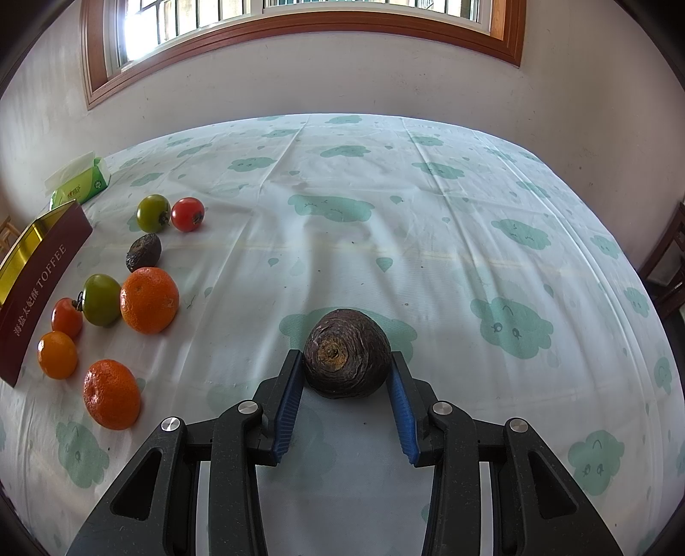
Would shoving the green tomato seen at column 153, row 209 rightward bring it closer to the middle of the picture? Answer: yes
Panning which way, left or right, would be sensible if you want the green tomato seen at column 153, row 209 centred in the shot? Answer: left
Adding atmospheric haze in post, where far objects fade toward gray, which of the dark fruit seen at column 346, row 348 or the green tomato seen at column 153, row 209 would keep more of its original color? Answer: the dark fruit
